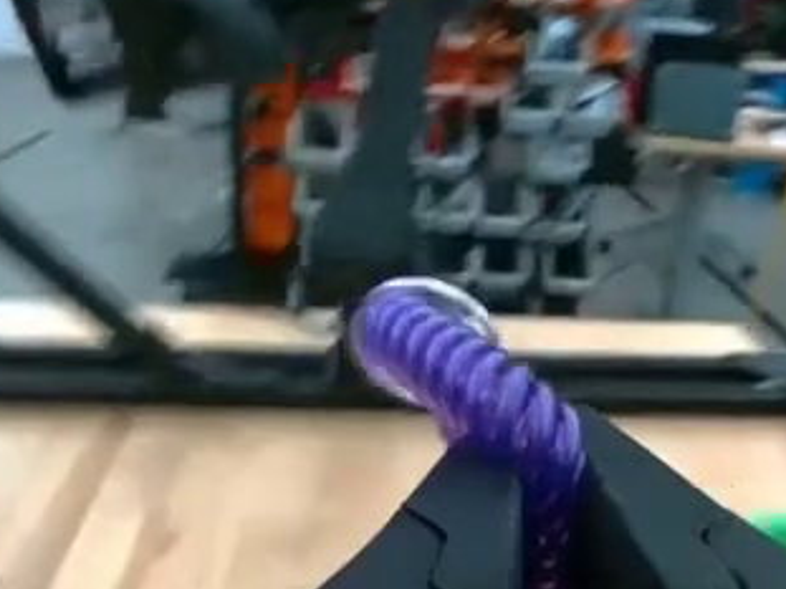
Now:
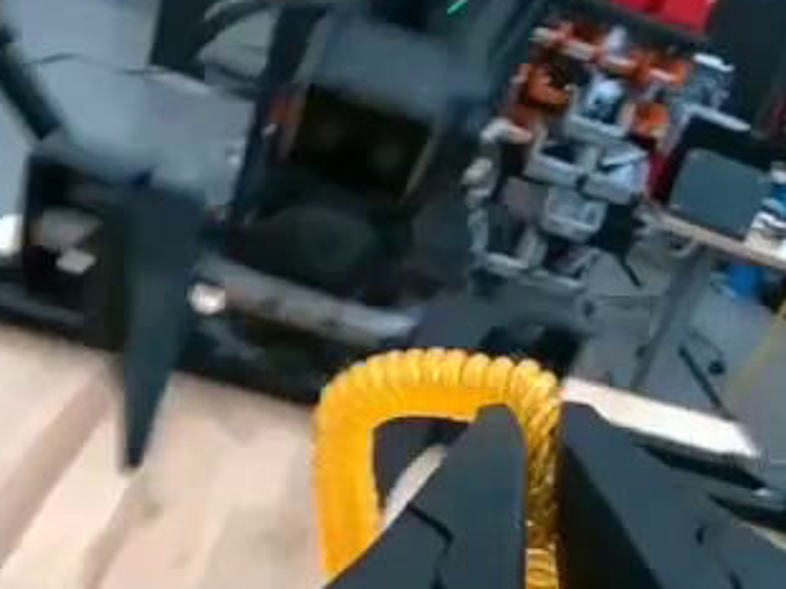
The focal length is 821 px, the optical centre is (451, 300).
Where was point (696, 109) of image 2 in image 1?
[654, 24]
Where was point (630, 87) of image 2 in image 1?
[583, 19]
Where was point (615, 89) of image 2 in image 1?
[568, 26]
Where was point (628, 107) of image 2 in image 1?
[587, 40]
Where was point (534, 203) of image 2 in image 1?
[518, 158]
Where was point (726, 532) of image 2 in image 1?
on the gripper
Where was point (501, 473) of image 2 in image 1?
on the gripper
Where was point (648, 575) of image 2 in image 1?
on the gripper
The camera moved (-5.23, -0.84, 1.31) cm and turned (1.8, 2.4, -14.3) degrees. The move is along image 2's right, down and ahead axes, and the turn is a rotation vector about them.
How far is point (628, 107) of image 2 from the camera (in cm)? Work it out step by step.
Match in image 1: (587, 40)
Lens distortion: small
Without the rotation = (587, 40) rotated by (-1.8, -2.4, 14.3) degrees = (607, 106)
Disparity in x = 607 - 628 = -21 px
Pixels from centre = 607 - 451 = 156 px
Depth = (focal length * move right - pixels from centre * move ahead) / disparity = (821 * (-5.23) - 156 * 1.31) / (-21) = (-4293.83 - 204.36) / (-21) = -4498.19 / (-21) = 214.2 cm
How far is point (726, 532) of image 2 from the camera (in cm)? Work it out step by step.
Match in image 1: it moves with the camera, so can't triangulate
Depth: about 6.8 cm
